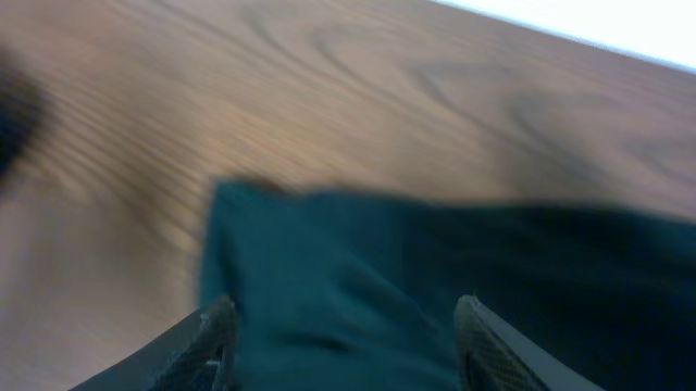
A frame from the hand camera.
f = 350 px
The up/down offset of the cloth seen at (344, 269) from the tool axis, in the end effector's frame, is 9 centimetres down.
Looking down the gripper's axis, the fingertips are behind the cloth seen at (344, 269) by 15 centimetres.
